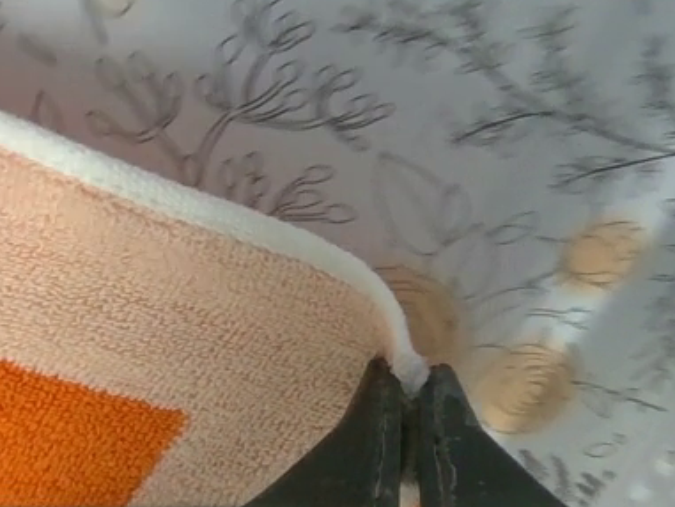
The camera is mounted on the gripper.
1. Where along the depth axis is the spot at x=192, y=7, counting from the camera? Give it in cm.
It's about 14.0 centimetres away.
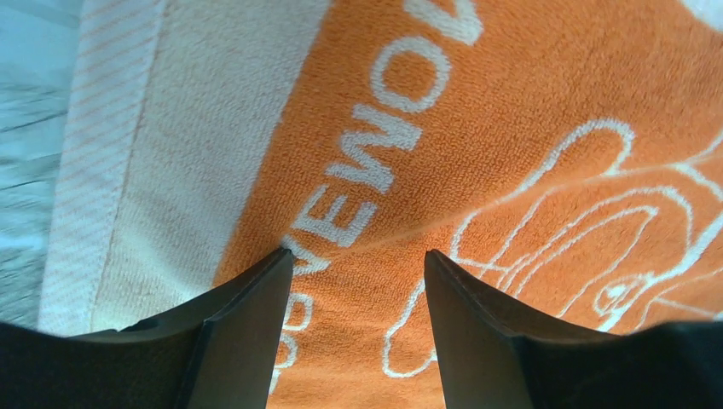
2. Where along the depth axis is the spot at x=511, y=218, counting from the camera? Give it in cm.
It's about 16.5 centimetres away.
